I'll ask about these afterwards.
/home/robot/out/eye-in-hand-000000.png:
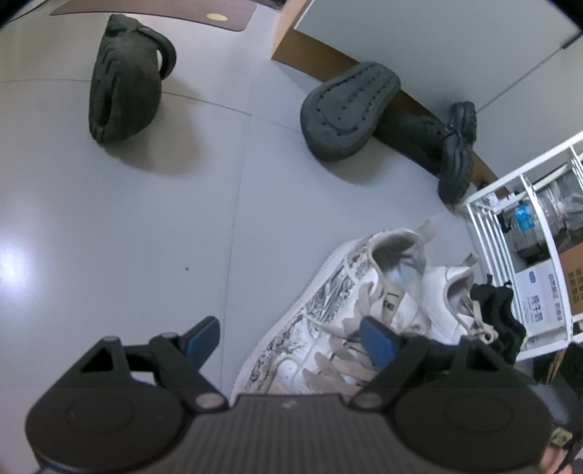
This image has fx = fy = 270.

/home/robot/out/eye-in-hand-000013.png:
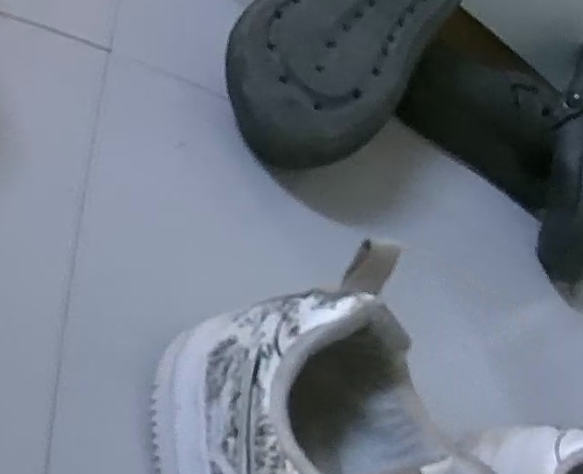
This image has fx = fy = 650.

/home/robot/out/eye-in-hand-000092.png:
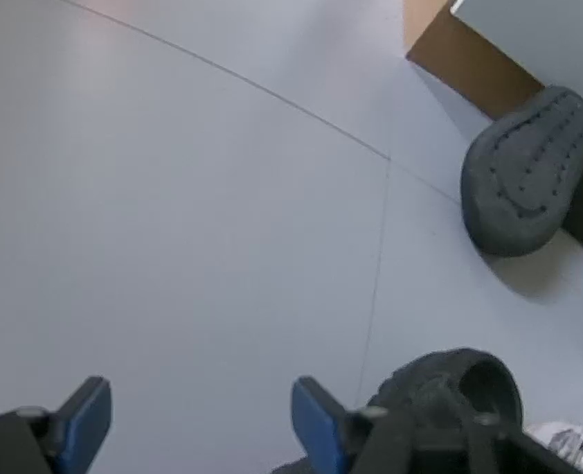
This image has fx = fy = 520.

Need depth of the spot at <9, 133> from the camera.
The image puts the spot at <9, 133> at a depth of 30.2 cm.

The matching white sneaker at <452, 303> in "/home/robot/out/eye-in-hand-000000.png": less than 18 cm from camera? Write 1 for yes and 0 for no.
0

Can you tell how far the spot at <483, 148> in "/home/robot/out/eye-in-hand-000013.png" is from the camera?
Relative to the camera, the spot at <483, 148> in "/home/robot/out/eye-in-hand-000013.png" sits at a depth of 61.5 cm.

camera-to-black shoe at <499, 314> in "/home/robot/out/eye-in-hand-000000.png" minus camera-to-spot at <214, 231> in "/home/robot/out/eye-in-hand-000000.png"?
Along the optical axis, the black shoe at <499, 314> in "/home/robot/out/eye-in-hand-000000.png" is offset behind the spot at <214, 231> in "/home/robot/out/eye-in-hand-000000.png" by 10.4 cm.

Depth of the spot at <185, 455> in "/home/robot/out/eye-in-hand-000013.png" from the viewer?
From where the picture was taken, the spot at <185, 455> in "/home/robot/out/eye-in-hand-000013.png" is about 23.9 cm away.

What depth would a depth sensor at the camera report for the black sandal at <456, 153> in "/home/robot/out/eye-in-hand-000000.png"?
The z-distance from the camera to the black sandal at <456, 153> in "/home/robot/out/eye-in-hand-000000.png" is 48.7 cm.

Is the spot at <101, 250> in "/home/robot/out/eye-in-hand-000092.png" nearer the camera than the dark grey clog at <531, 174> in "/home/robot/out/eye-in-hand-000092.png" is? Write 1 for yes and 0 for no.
1

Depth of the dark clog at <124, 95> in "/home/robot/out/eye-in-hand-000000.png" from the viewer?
The dark clog at <124, 95> in "/home/robot/out/eye-in-hand-000000.png" is at a depth of 18.3 cm.

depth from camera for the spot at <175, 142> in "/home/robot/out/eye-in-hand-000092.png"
The range from the camera to the spot at <175, 142> in "/home/robot/out/eye-in-hand-000092.png" is 36.6 cm.

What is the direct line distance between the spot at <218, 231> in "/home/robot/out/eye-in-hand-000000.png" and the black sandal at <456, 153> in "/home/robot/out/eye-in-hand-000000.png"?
The vector from the spot at <218, 231> in "/home/robot/out/eye-in-hand-000000.png" to the black sandal at <456, 153> in "/home/robot/out/eye-in-hand-000000.png" has a length of 53.6 cm.

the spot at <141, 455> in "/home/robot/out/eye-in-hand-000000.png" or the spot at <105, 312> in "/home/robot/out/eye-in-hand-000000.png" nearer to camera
Of the spot at <105, 312> in "/home/robot/out/eye-in-hand-000000.png" and the spot at <141, 455> in "/home/robot/out/eye-in-hand-000000.png", the one nearer the lens is the spot at <141, 455> in "/home/robot/out/eye-in-hand-000000.png".

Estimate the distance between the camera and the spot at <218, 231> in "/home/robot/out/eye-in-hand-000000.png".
The depth at the spot at <218, 231> in "/home/robot/out/eye-in-hand-000000.png" is 28.0 cm.

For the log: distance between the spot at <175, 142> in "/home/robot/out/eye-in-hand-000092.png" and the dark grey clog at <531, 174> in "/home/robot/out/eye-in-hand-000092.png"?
The actual distance between the spot at <175, 142> in "/home/robot/out/eye-in-hand-000092.png" and the dark grey clog at <531, 174> in "/home/robot/out/eye-in-hand-000092.png" is close to 33.5 cm.

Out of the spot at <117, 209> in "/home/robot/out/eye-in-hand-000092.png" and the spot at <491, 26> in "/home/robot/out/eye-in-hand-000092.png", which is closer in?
For the spot at <117, 209> in "/home/robot/out/eye-in-hand-000092.png" versus the spot at <491, 26> in "/home/robot/out/eye-in-hand-000092.png", closer to the camera is the spot at <117, 209> in "/home/robot/out/eye-in-hand-000092.png".

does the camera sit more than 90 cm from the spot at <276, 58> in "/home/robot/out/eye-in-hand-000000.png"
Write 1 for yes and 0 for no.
0

